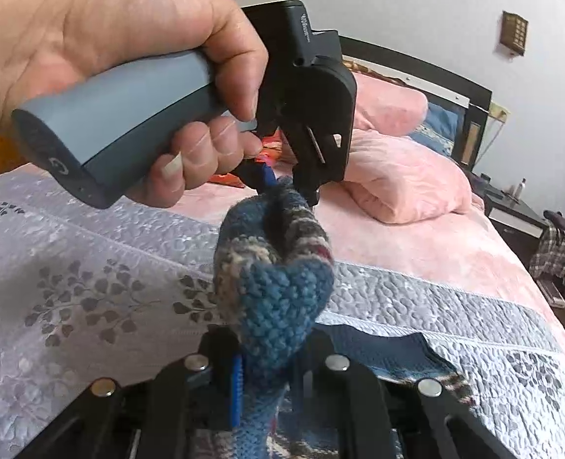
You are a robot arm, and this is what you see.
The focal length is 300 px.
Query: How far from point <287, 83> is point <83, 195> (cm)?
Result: 12.7
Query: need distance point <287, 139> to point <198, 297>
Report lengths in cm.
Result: 29.7
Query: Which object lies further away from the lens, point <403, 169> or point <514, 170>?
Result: point <514, 170>
